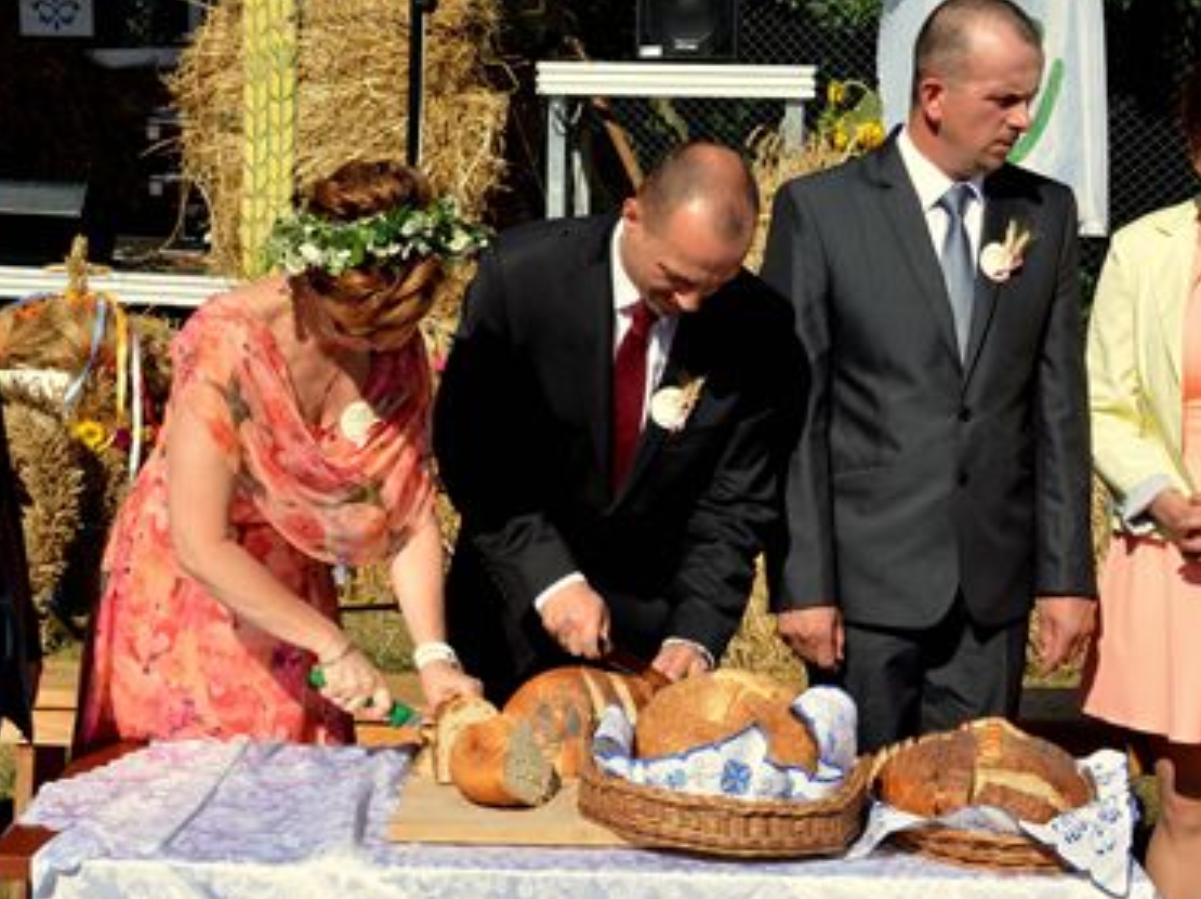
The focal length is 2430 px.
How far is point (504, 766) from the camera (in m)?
2.986
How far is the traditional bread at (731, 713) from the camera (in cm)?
305.3
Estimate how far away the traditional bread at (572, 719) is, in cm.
320.4
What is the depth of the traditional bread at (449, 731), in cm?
312.6
